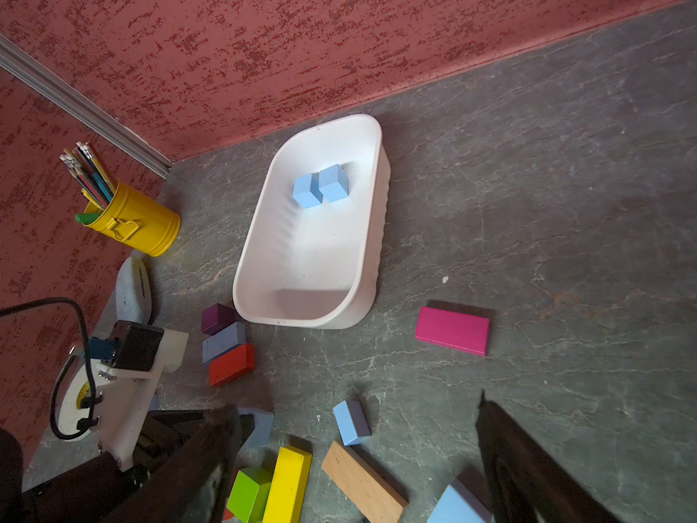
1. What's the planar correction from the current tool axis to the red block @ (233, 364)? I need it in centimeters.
14.9 cm left, then 18.0 cm down
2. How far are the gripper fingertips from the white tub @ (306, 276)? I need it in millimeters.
287 mm
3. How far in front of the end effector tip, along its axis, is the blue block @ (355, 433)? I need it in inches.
3.8 in
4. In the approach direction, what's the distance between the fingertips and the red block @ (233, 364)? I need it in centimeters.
20.0 cm
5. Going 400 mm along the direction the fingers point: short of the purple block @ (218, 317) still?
no
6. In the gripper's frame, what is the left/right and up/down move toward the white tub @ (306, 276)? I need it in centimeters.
6.4 cm left, then 10.1 cm down
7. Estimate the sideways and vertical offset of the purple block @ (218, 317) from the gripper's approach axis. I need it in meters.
0.179 m left, then 0.149 m down
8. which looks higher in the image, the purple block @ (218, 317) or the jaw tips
the purple block @ (218, 317)
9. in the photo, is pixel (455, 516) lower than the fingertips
yes
